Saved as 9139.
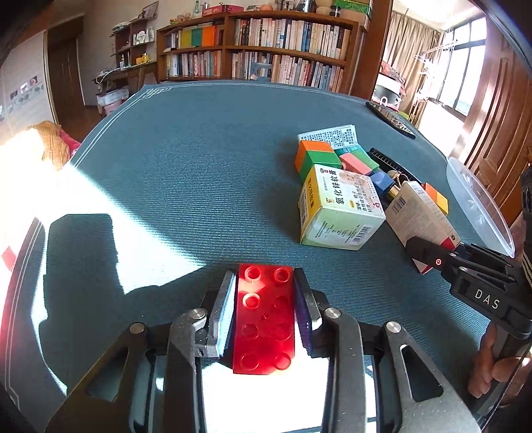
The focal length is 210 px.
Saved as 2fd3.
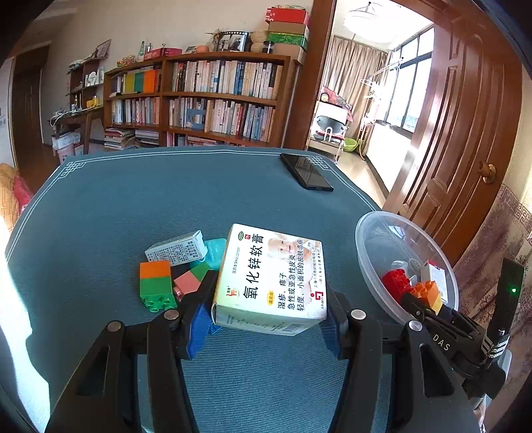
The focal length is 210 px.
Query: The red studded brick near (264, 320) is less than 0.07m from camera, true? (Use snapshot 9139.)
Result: no
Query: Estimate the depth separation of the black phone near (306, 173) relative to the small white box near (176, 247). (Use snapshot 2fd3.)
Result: about 0.252m
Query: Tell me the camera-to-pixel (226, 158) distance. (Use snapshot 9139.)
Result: about 0.203m
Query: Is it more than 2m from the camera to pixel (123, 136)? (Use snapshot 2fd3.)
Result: no
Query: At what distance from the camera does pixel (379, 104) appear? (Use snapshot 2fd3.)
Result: about 3.234m
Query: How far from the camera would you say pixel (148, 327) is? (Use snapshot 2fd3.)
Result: about 0.064m
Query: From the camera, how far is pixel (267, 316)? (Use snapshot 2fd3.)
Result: about 0.081m
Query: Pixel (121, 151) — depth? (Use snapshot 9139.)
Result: about 0.206m
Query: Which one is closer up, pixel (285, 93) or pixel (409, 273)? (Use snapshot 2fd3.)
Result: pixel (409, 273)
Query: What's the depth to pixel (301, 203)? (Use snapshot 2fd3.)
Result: about 0.354m
